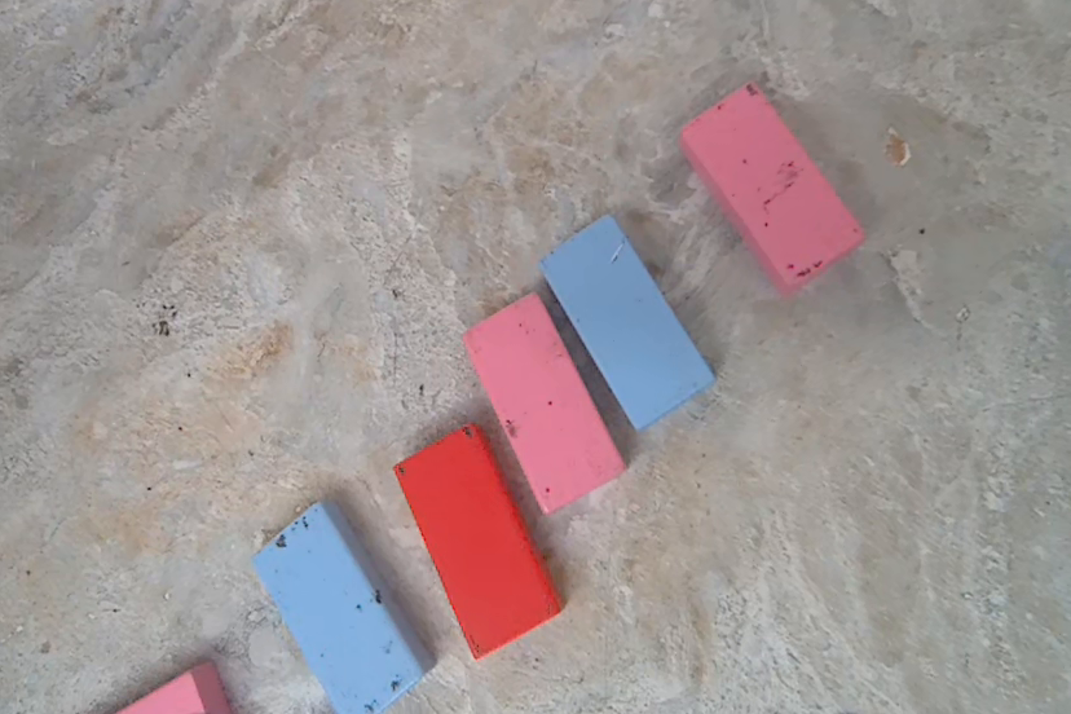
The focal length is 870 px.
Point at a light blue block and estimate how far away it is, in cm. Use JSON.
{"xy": [642, 349], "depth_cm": 27.2}
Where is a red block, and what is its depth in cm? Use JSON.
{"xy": [486, 559], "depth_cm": 26.8}
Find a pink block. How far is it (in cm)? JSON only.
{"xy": [564, 446], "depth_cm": 27.1}
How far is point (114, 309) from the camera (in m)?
0.324
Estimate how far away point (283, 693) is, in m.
0.282
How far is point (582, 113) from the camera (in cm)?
30.8
